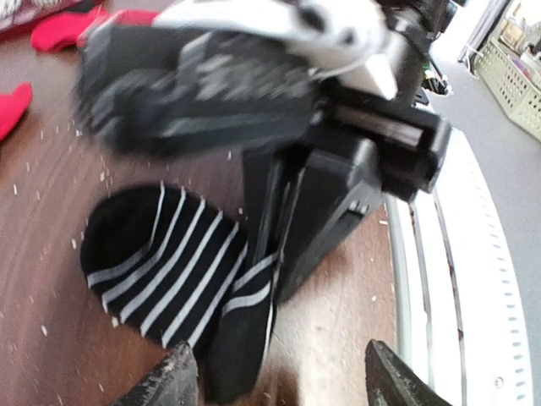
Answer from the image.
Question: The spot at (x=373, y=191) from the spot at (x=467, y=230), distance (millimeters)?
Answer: The distance is about 149 millimeters.

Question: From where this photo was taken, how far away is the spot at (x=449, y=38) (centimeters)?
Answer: 46.3 centimeters from the camera.

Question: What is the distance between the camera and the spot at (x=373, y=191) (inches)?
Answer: Estimated at 4.7 inches.

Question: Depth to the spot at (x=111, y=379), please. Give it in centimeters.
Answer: That's 10.8 centimeters.

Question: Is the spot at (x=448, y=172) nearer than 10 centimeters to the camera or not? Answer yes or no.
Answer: No.

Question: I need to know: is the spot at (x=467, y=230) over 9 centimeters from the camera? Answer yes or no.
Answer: Yes.

